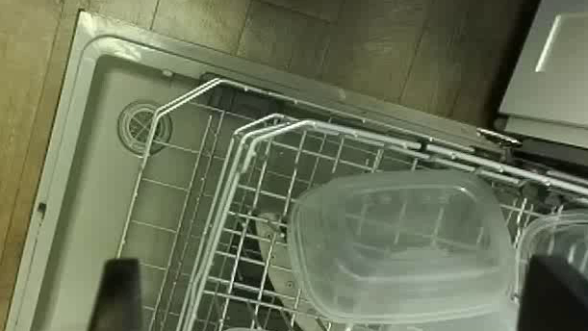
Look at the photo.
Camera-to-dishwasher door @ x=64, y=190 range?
around 42.0 inches
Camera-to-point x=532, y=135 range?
around 43.5 inches
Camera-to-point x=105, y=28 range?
around 40.8 inches
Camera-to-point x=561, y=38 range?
around 44.1 inches
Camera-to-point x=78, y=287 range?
around 43.3 inches
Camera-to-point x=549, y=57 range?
around 44.4 inches
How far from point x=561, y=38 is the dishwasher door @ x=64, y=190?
around 30.7 inches
